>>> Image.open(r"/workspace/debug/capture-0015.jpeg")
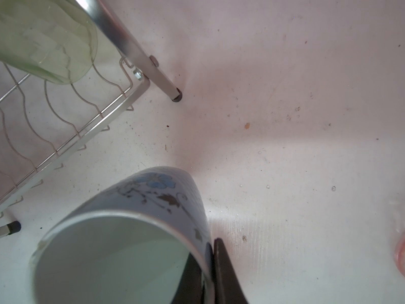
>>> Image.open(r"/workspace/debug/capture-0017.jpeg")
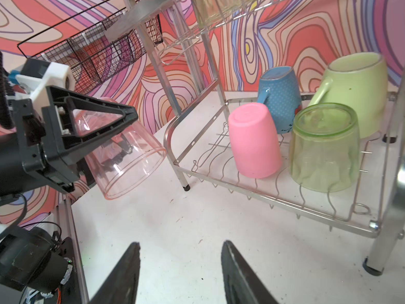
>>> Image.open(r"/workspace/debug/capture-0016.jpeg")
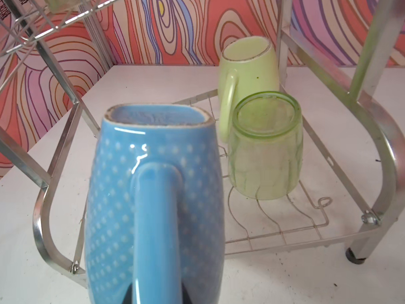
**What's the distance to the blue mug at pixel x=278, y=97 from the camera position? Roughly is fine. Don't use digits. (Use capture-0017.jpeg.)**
Thirty-four centimetres.

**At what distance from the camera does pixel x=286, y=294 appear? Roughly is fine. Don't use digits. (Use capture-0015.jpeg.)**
Twenty-two centimetres.

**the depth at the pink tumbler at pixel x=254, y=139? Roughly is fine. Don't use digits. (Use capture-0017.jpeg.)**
Twenty-seven centimetres.

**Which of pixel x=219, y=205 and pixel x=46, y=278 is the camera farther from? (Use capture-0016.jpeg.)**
Pixel x=46, y=278.

